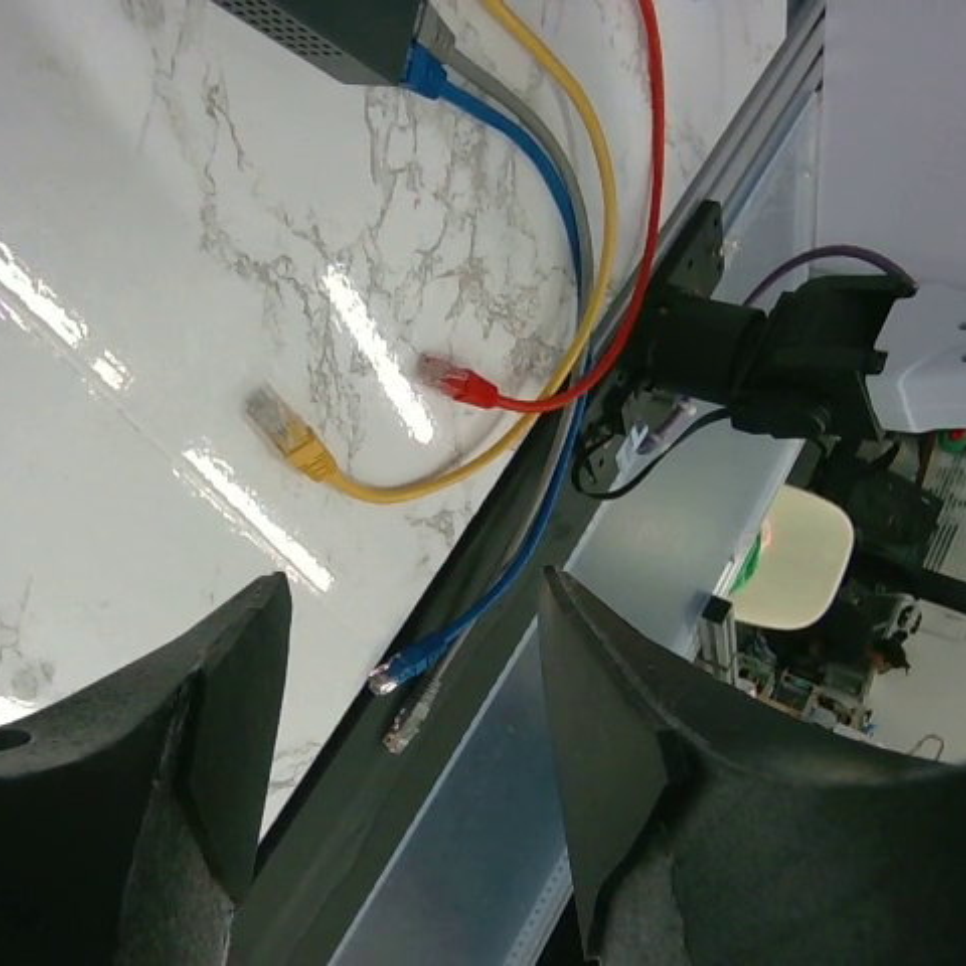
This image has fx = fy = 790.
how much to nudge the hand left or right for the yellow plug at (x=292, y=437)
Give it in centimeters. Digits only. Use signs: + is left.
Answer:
4.4
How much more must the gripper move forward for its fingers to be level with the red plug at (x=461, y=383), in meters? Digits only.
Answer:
0.186
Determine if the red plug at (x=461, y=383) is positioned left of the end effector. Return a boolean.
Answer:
False
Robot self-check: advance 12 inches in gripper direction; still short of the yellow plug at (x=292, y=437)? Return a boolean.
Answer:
False
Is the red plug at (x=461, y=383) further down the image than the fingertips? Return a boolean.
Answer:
False
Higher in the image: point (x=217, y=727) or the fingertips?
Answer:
The fingertips
